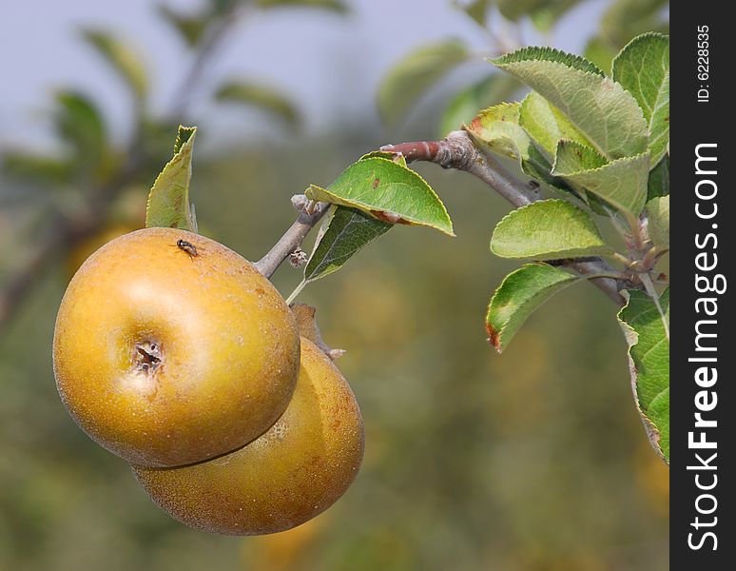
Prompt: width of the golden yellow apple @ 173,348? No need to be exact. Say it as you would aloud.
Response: seven centimetres

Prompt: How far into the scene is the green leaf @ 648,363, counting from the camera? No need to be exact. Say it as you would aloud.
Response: forty centimetres

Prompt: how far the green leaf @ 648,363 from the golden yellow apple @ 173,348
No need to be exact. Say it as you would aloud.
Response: fifteen centimetres

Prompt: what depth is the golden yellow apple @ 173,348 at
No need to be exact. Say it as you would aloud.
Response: thirty-four centimetres

